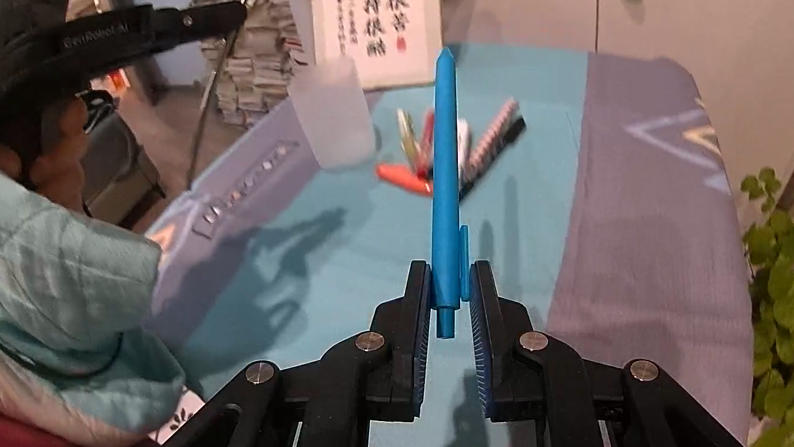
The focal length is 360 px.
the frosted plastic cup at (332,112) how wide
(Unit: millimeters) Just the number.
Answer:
68
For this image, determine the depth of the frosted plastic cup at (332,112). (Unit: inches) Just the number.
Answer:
12.6
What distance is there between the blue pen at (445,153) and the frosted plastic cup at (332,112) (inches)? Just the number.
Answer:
8.3
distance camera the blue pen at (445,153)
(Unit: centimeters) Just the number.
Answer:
14.6
